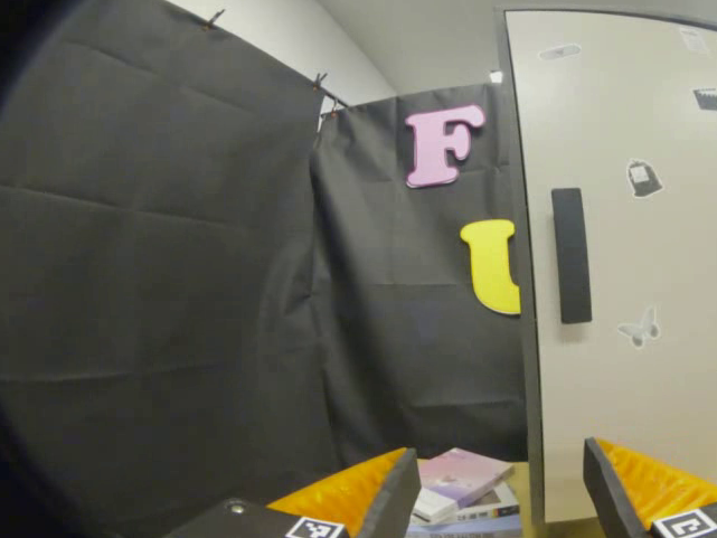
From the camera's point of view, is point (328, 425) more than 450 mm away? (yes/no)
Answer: yes
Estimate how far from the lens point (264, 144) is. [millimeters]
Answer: 1069 mm
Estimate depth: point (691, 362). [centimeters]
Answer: 24.0 cm
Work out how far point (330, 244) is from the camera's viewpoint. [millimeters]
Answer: 1122 mm
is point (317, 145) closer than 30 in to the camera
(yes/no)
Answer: no
